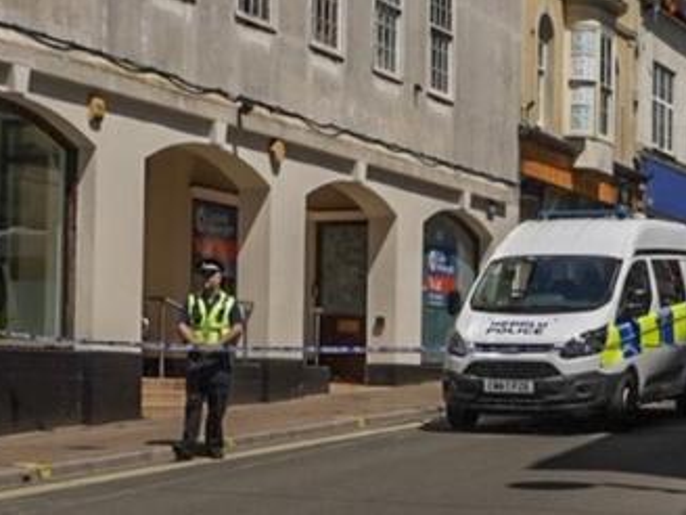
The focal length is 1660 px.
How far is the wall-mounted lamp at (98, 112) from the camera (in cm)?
1746.9
